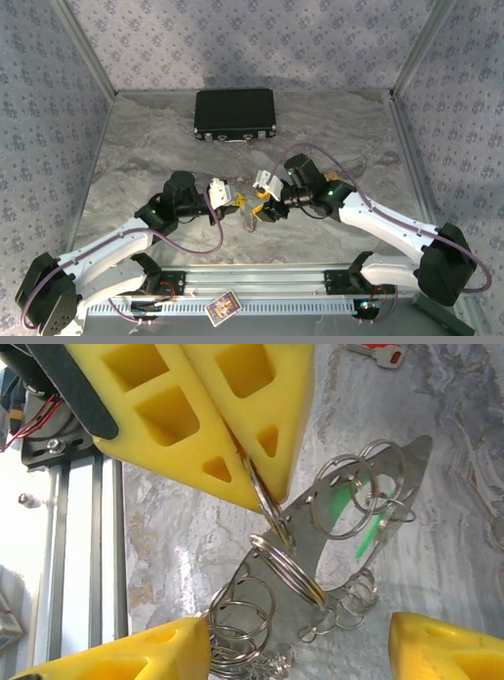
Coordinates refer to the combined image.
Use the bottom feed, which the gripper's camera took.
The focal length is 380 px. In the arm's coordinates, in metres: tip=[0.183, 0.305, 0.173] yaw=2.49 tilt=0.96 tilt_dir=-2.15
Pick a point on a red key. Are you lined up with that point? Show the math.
Red key: pixel (377, 349)
Where the gripper would land if lowered straight down: (326, 673)
Offset right in the image ≈ 0.059 m
Offset up in the image ≈ 0.255 m
Image right, in the arm's axes = (cos(yaw), sin(yaw)) = (cos(2.49), sin(2.49)) = (-0.795, 0.606)
Image up, in the arm's axes = (-sin(yaw), cos(yaw)) = (-0.606, -0.795)
Move = offset right × image right + offset up × image up = 0.059 × (-0.795, 0.606) + 0.255 × (-0.606, -0.795) = (-0.201, -0.167) m
New position = tip + move = (0.183, 0.305) + (-0.201, -0.167) = (-0.018, 0.138) m
Length of the move = √((-0.201)² + (-0.167)²) = 0.261 m
Lined up (within 0.02 m)? 0.261 ≥ 0.02, so no
